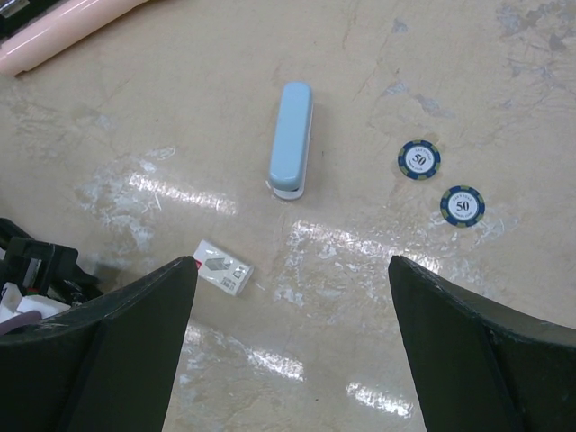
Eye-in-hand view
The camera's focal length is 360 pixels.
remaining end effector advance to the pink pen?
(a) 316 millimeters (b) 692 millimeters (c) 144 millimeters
a
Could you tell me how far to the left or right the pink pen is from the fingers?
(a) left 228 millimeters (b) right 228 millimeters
a
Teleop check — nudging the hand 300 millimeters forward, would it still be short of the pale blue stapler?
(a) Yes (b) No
b
